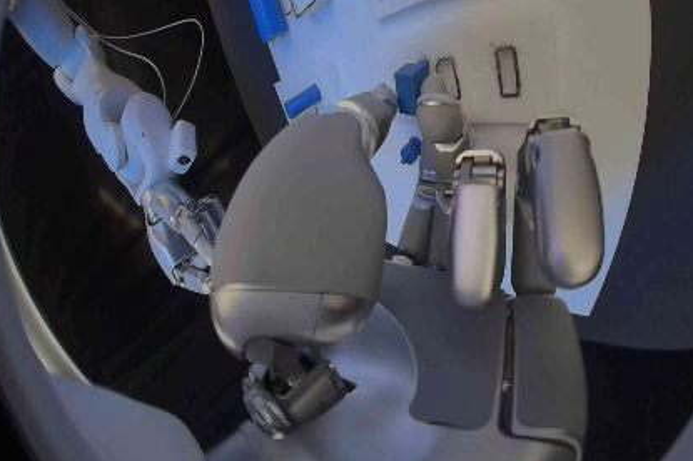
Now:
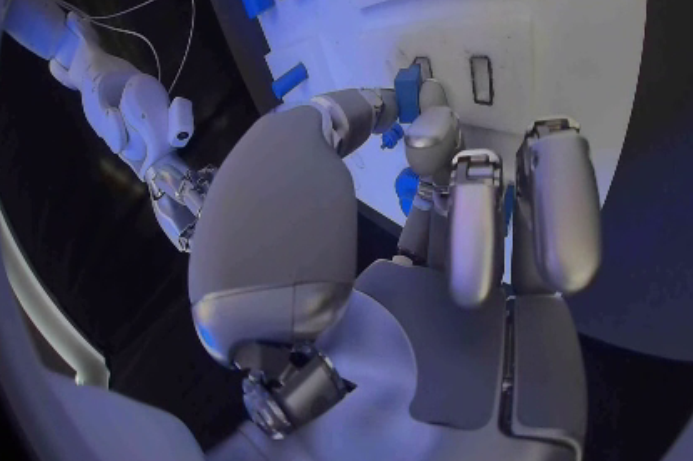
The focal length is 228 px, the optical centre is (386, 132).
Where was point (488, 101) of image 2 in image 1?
[515, 92]
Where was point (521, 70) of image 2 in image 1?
[545, 57]
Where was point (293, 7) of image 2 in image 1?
[307, 29]
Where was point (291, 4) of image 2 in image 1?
[306, 25]
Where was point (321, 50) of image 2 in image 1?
[336, 70]
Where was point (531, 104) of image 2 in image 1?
[557, 91]
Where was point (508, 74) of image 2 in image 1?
[533, 62]
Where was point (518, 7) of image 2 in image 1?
out of view
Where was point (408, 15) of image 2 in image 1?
[430, 20]
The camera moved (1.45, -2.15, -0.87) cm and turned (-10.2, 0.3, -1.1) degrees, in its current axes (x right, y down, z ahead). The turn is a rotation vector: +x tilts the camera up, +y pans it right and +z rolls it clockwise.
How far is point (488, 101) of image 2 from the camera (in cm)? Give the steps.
In image 1: (515, 92)
Lens distortion: too large to triangulate
Depth ≈ 11.9 cm
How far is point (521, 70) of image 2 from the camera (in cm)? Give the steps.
In image 1: (545, 57)
Lens distortion: too large to triangulate
Depth ≈ 9.9 cm
